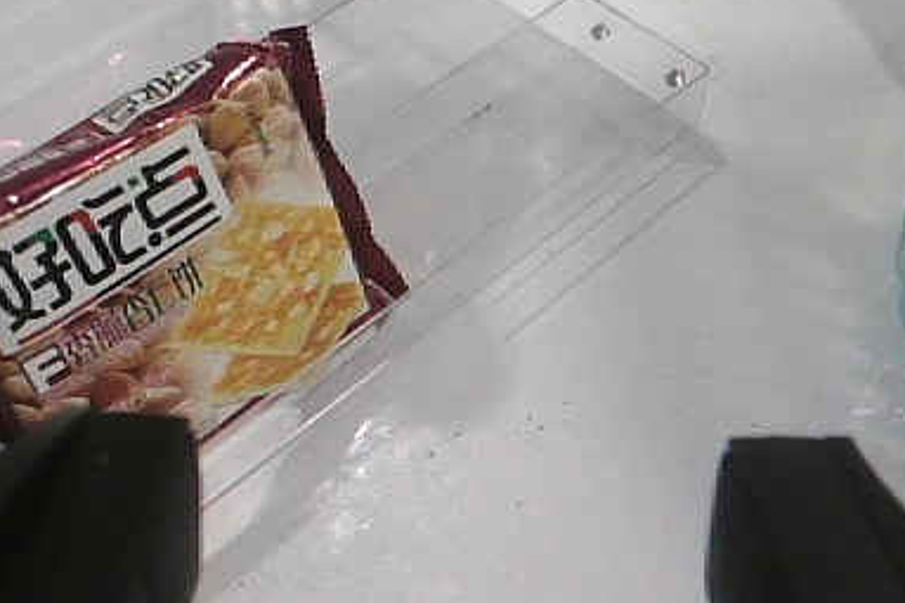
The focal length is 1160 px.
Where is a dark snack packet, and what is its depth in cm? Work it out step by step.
Pixel: (176, 258)
Endpoints: (71, 127), (231, 417)
Size in the image = sqrt((231 - 71)**2 + (417 - 127)**2) = 331 px
Physical size ~ 11.2 cm
Depth = focal length * physical size / size in the image = 1160 * 11.2 / 331 = 39.3 cm
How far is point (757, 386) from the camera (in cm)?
43.3
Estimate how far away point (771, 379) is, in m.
0.435
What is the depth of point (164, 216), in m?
0.352
